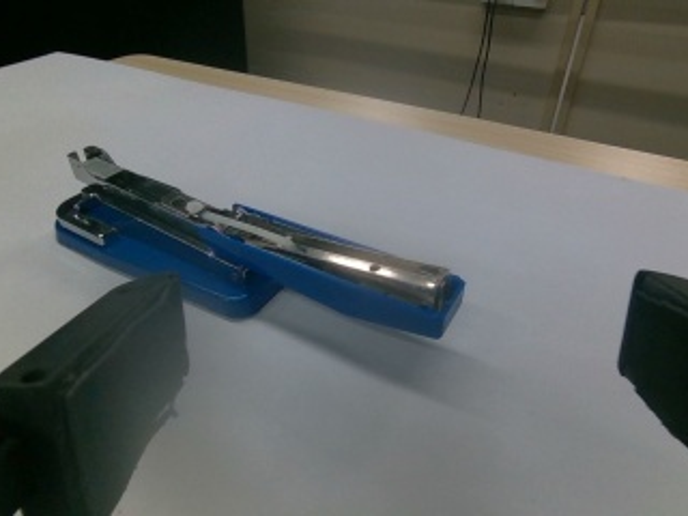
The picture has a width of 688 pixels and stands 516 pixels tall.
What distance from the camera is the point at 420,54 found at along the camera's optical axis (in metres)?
1.385

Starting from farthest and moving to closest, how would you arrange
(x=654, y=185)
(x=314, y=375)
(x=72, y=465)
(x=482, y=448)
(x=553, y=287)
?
(x=654, y=185) > (x=553, y=287) > (x=314, y=375) > (x=482, y=448) > (x=72, y=465)

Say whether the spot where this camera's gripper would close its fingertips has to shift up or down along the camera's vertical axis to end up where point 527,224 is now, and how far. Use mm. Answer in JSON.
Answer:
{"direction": "up", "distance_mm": 25}

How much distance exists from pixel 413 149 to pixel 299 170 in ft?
0.277

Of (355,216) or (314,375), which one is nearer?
(314,375)

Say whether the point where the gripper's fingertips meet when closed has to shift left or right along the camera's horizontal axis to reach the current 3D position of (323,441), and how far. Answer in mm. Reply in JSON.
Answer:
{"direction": "left", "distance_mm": 20}

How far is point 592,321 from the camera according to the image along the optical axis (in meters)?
0.198

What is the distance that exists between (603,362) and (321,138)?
0.244m

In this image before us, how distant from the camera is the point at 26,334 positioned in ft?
0.655

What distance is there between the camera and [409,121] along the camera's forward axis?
430 millimetres

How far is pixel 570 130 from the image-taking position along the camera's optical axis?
1.332 m

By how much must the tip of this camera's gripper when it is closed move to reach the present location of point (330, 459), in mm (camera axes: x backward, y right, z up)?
(-41, -17, -60)

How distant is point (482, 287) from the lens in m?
0.217

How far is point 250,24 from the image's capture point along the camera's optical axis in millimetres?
1582

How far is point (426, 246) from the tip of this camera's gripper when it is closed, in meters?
0.135

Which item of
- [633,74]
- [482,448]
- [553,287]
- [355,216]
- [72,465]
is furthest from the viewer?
[633,74]

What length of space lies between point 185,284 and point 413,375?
0.107m

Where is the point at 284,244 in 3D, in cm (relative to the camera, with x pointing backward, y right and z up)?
(-19.3, -2.4, 0.6)

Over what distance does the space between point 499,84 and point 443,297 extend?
4.468 ft

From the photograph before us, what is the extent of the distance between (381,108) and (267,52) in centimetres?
131.4

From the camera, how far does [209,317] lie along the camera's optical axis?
0.206 metres

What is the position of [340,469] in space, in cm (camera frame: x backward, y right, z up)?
(-15.0, -0.1, -6.8)

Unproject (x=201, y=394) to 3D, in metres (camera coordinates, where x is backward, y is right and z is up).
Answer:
(-0.174, -0.052, -0.050)

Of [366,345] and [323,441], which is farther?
[366,345]

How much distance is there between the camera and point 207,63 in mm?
1201

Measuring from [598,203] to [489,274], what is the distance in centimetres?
10.4

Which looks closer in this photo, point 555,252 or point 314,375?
point 314,375
